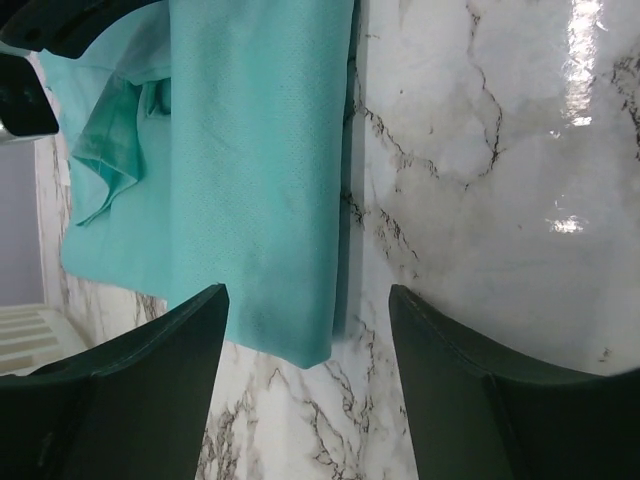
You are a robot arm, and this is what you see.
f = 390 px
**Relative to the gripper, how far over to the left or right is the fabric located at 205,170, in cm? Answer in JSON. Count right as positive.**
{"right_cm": -4.5}

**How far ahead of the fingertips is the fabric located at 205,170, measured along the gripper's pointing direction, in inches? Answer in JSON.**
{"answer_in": 2.1}

